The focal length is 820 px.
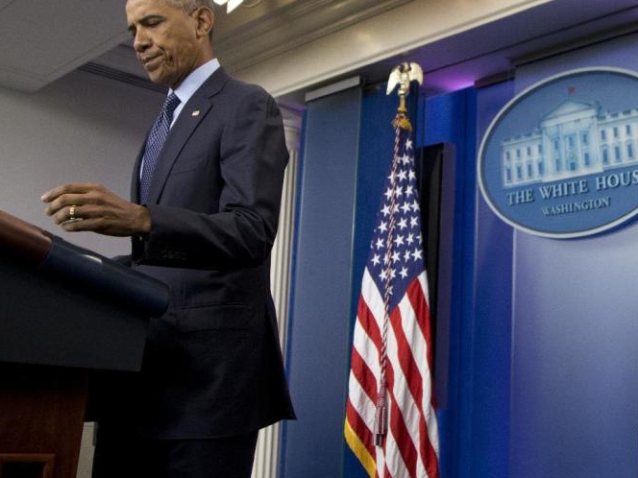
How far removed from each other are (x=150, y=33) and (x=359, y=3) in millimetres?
2166

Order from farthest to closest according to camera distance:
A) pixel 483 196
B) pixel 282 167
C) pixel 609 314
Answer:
pixel 483 196 → pixel 609 314 → pixel 282 167

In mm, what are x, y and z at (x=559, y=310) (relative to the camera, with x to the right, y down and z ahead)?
(894, 266, 3003)

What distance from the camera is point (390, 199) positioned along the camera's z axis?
327 cm

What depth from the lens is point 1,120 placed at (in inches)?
167

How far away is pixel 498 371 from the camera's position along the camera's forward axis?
3263 millimetres

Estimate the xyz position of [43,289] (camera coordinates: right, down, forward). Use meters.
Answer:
(-0.28, 0.05, 0.85)

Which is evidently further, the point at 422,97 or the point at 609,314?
the point at 422,97

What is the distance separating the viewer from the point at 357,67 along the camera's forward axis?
11.9 ft

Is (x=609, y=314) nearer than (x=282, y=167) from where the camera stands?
No

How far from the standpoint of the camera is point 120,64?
4492 mm

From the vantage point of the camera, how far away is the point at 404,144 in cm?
331

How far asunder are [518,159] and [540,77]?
35cm

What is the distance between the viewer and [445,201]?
3536 millimetres

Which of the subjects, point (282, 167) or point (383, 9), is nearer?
point (282, 167)

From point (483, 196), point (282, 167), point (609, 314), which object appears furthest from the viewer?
point (483, 196)

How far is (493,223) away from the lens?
3.41 meters

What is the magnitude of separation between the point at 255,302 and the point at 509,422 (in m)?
2.11

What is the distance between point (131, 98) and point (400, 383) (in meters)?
2.59

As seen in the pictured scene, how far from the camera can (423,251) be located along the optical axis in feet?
10.4

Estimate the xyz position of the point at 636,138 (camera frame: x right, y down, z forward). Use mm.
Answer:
(1126, -356, 2847)

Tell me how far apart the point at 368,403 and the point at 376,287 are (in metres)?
0.45

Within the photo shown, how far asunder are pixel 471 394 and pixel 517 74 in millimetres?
1339
